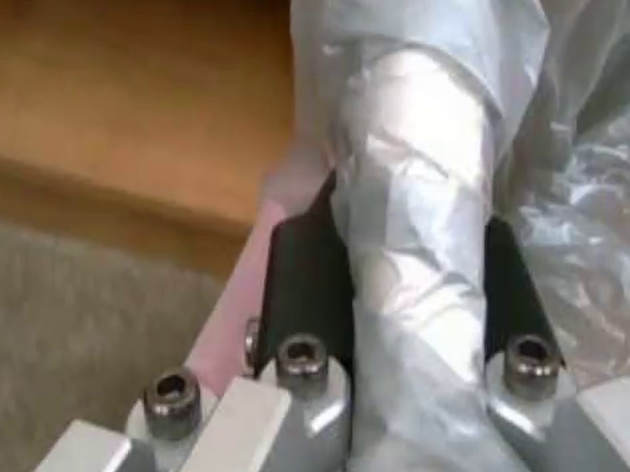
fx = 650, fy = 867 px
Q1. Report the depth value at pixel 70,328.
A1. ~45.9 centimeters

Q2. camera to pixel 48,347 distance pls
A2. ~44.9 centimeters

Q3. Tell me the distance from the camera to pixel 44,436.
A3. ~42.4 centimeters

